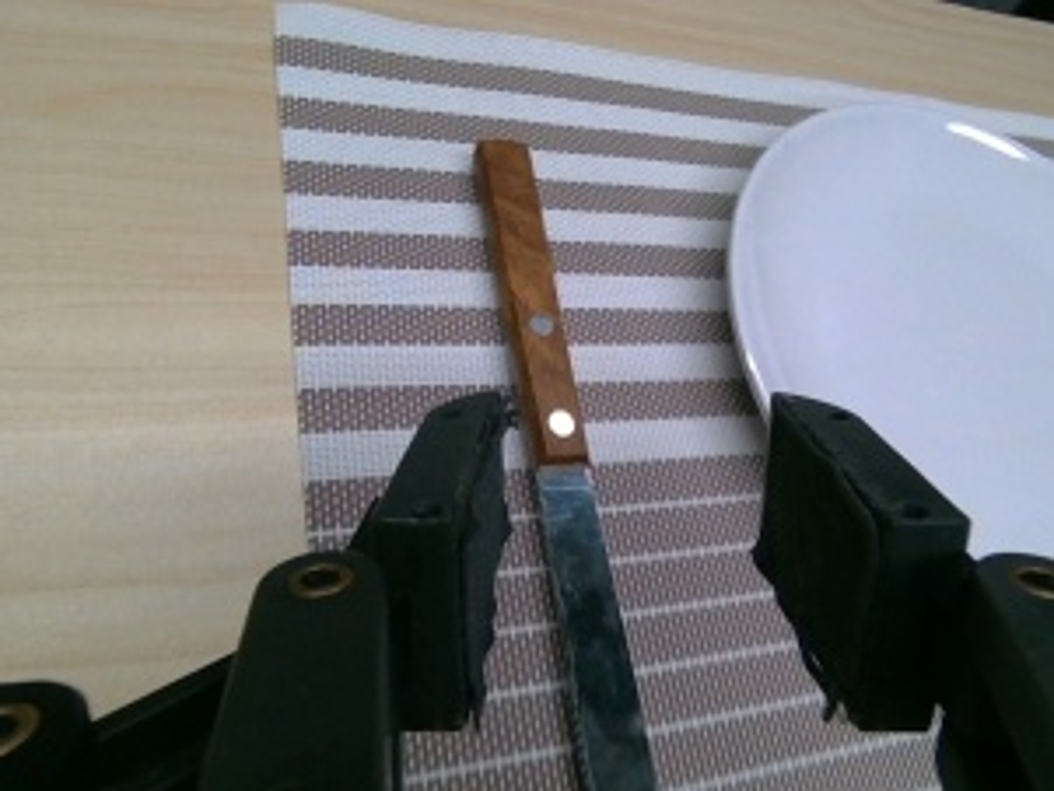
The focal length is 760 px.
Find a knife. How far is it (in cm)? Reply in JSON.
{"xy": [618, 778], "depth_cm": 15.3}
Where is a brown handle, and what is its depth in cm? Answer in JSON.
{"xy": [505, 162], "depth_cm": 20.9}
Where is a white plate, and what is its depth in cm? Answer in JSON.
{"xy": [957, 302], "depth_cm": 25.0}
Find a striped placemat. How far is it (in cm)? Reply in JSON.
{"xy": [649, 131], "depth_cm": 24.7}
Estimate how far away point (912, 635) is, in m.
0.08
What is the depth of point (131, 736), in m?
0.06
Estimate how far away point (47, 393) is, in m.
0.16
